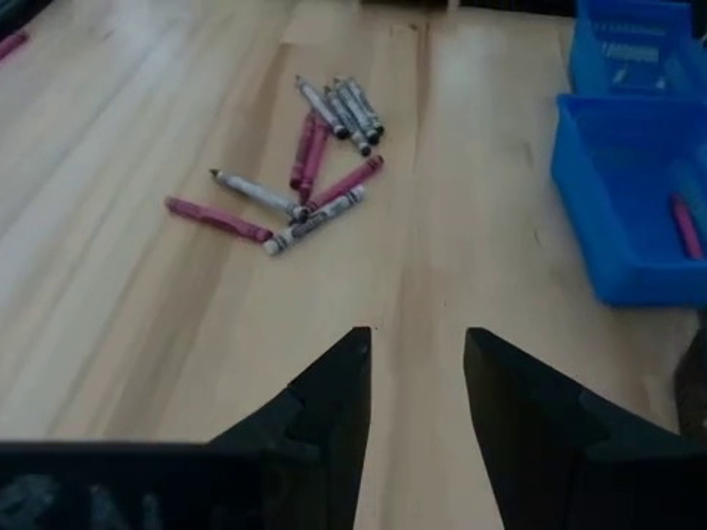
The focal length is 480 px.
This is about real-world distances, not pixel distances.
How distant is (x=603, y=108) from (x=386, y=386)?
0.25 m

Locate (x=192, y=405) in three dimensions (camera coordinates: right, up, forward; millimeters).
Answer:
(-81, -71, 245)

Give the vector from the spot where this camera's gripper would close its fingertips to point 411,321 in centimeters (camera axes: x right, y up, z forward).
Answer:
(1.8, -1.3, 16.9)

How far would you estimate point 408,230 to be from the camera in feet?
1.05

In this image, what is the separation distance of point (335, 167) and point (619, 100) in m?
0.21

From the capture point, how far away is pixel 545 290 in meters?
0.29

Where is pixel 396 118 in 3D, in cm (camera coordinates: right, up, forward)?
(3.7, 12.2, 39.6)

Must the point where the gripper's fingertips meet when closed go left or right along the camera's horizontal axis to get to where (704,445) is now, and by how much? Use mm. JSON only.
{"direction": "right", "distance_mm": 141}

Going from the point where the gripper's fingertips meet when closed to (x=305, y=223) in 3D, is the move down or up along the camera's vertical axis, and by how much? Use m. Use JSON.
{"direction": "up", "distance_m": 0.047}

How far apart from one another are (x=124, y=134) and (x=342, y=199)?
186mm

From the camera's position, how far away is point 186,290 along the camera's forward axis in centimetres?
28.9

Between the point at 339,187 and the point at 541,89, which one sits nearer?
the point at 339,187

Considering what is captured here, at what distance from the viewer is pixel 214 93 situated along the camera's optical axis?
41.5 centimetres

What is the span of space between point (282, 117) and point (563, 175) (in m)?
0.22

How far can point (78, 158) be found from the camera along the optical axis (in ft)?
1.18

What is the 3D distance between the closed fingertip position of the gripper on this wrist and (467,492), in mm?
147

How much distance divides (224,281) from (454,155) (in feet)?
0.65

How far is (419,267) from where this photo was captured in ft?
0.99

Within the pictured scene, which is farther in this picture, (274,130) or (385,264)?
(274,130)

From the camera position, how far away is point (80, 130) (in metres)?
0.38

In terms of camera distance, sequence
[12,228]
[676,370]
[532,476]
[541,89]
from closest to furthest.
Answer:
1. [532,476]
2. [676,370]
3. [12,228]
4. [541,89]

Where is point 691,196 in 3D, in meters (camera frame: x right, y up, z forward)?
(0.242, 0.049, 0.326)

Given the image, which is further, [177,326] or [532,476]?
[177,326]

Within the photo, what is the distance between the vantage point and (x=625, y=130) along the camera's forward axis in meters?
0.34

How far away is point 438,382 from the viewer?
25.5cm

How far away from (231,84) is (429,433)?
338 millimetres

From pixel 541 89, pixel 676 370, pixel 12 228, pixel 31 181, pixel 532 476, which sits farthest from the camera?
pixel 541 89
